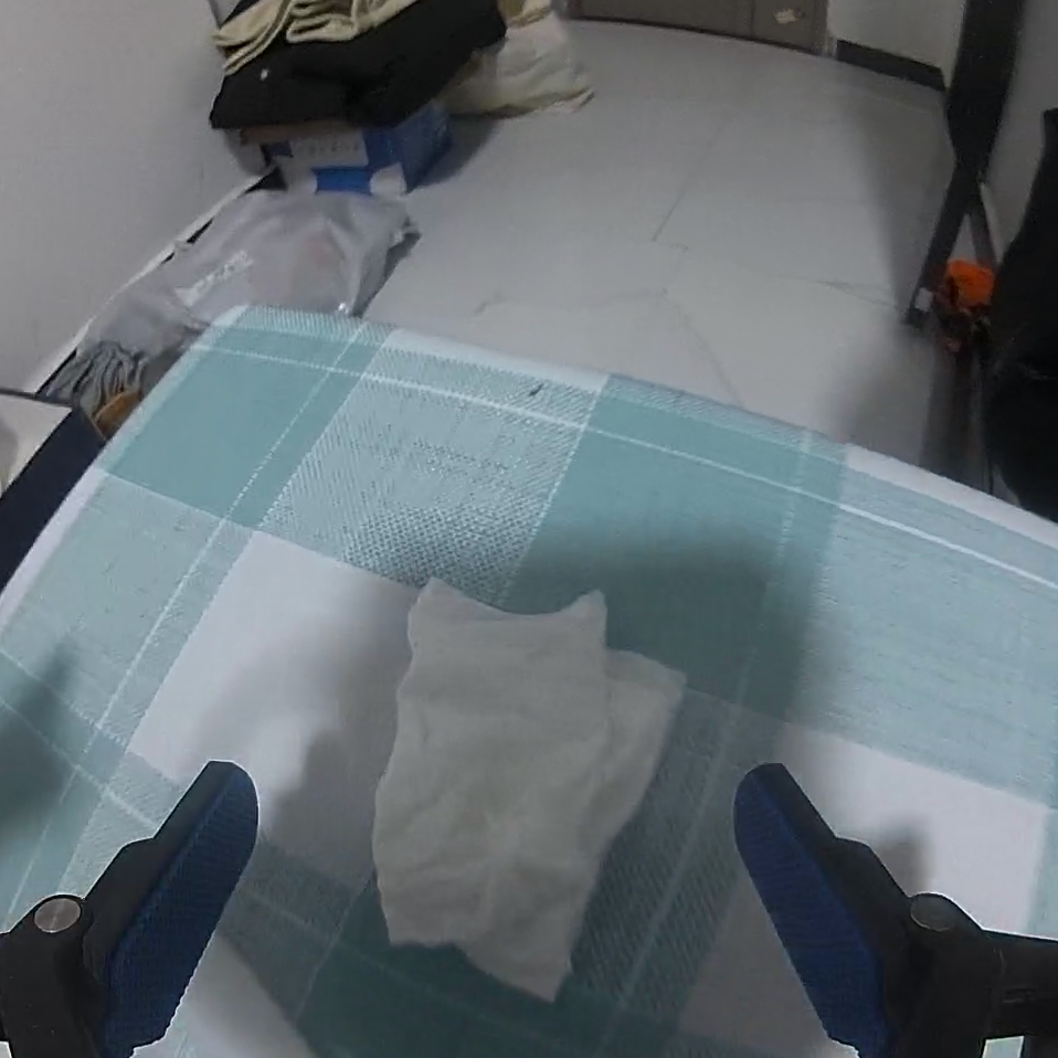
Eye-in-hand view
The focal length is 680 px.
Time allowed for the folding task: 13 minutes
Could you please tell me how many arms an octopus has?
Eight arms
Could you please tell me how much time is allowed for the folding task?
The folding task is allowed 13 minutes.
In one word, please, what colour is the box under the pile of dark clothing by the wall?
Blue
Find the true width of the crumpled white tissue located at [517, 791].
Maybe 5.6 cm.
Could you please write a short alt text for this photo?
A gripper's two jaws reach towards a folded white cloth on a checked surface.
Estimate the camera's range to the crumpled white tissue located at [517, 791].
I'd say 14.3 cm.
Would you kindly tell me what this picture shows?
It shows a gripper with blue-padded jaws above a pale piece of fabric on a teal and white checked cloth, with a tiled floor, bags and piled clothes in the background.
